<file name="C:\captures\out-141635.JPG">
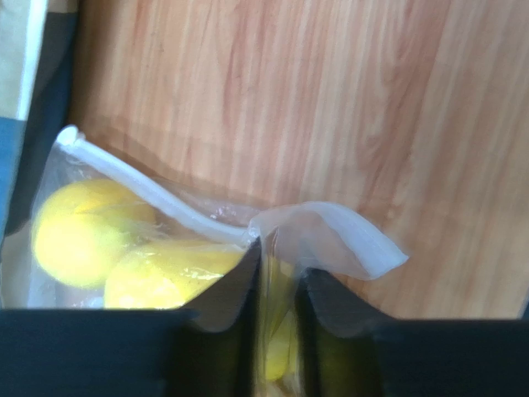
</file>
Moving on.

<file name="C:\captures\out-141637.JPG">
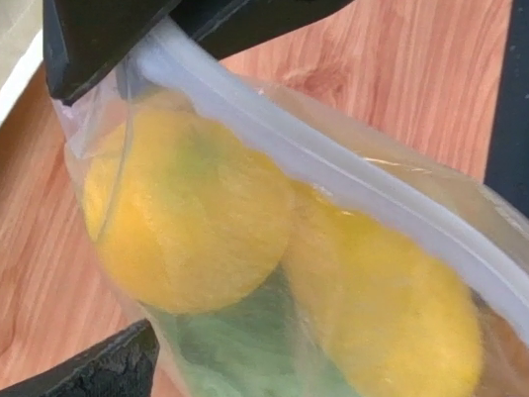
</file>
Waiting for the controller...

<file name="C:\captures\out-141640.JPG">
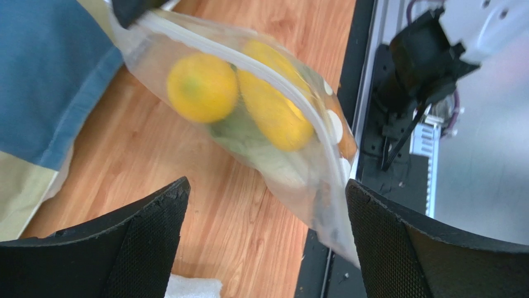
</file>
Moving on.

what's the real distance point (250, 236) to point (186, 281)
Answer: approximately 9.3 centimeters
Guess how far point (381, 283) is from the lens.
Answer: approximately 10.2 centimeters
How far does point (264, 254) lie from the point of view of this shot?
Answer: approximately 33.7 centimeters
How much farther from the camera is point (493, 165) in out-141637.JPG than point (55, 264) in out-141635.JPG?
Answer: 16.9 centimeters
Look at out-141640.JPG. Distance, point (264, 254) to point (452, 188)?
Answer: approximately 28.7 centimeters
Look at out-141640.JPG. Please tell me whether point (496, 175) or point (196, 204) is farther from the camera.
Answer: point (496, 175)
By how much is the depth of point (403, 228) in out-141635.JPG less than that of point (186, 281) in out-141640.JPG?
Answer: 12.5 centimeters
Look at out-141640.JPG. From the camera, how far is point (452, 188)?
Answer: approximately 38.7 centimeters
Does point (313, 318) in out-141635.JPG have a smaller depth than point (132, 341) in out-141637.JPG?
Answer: yep
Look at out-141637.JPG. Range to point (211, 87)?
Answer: approximately 13.6 centimeters
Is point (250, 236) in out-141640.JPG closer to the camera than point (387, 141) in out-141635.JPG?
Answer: nope
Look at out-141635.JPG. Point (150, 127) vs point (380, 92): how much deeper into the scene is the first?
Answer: approximately 8.9 centimeters
